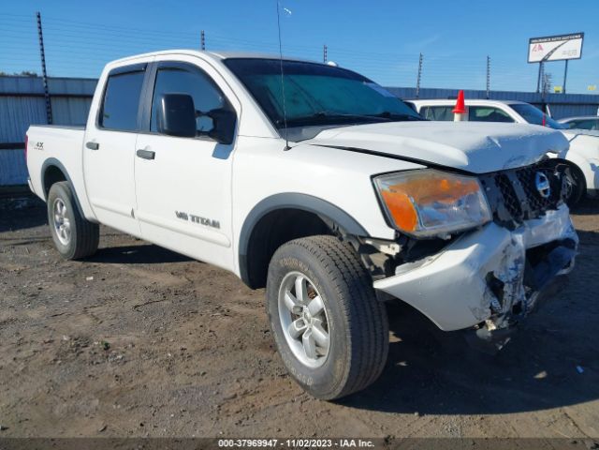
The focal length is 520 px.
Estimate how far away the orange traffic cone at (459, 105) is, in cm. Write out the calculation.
Edges: (459, 90), (463, 121)
True size ≈ 27.2 cm
Apparent size = √((463 − 459)² + (121 − 90)²) = 31 px
Depth = focal length × true size ÷ apparent size = 520 × 27.2 ÷ 31 = 456.3 cm
